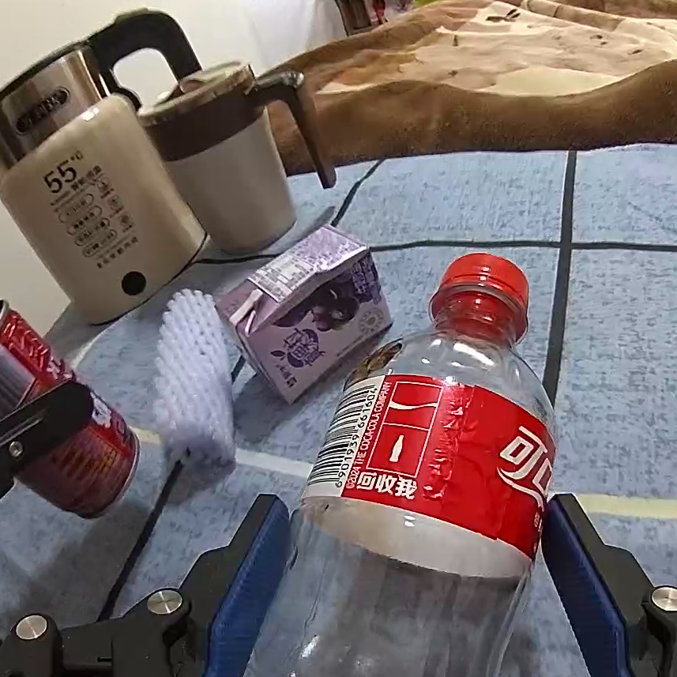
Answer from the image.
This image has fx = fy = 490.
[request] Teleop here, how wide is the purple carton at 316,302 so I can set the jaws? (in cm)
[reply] ~7 centimeters
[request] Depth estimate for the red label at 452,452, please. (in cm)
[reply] ~10 centimeters
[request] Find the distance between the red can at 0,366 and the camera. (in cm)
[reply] ~11 centimeters
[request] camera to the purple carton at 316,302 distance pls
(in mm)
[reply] ~208 millimeters
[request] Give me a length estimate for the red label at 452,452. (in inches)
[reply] ~2 inches
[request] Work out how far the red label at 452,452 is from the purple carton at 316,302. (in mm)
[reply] ~129 millimeters
